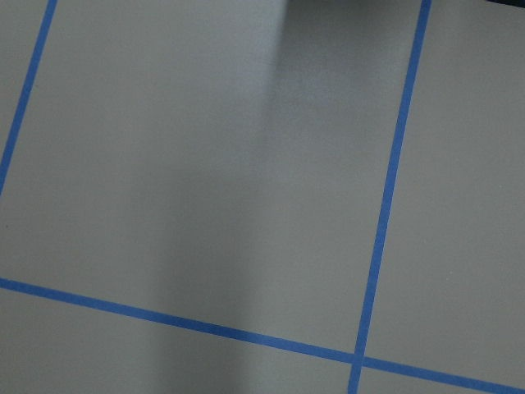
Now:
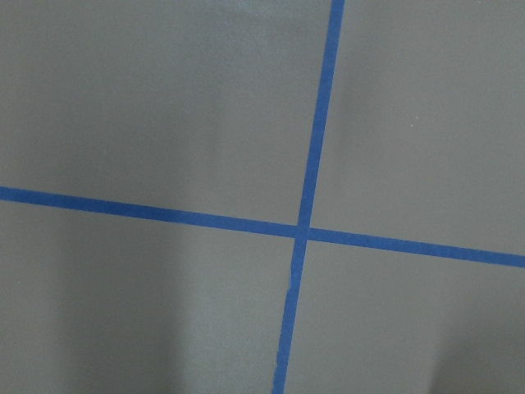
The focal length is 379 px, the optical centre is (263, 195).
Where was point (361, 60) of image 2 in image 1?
[406, 226]
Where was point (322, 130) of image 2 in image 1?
[375, 278]
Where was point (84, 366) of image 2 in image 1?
out of view
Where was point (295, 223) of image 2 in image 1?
[352, 352]
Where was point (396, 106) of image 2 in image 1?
[434, 262]
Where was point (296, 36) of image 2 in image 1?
[356, 207]
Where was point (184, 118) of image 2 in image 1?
[270, 263]
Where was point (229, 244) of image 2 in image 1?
[297, 364]
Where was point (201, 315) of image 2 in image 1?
out of view
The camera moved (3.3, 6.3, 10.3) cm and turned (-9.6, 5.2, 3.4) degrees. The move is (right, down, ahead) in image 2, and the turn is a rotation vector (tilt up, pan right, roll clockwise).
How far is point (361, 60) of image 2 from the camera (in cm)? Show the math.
In image 1: (406, 226)
Lens distortion: small
With the camera's turn undone = (406, 226) rotated by (9.6, -5.2, -3.4) degrees = (368, 155)
Parallax in y = 155 − 60 = 95 px
Pixels from centre = 155 − 195 = -40 px
Depth = (focal length × move down − pixels from centre × move ahead) ÷ parallax = (379 × 6.3 − (-40) × 10.3) ÷ 95 = (2387.7 − (-412)) ÷ 95 = 2799.7 ÷ 95 = 29.5 cm
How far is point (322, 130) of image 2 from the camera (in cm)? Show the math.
In image 1: (375, 278)
Lens distortion: small
With the camera's turn undone = (375, 278) rotated by (9.6, -5.2, -3.4) degrees = (339, 207)
Parallax in y = 207 − 130 = 77 px
Pixels from centre = 207 − 195 = 12 px
Depth = (focal length × move down − pixels from centre × move ahead) ÷ parallax = (379 × 6.3 − 12 × 10.3) ÷ 77 = (2387.7 − 123.6) ÷ 77 = 2264.1 ÷ 77 = 29.4 cm
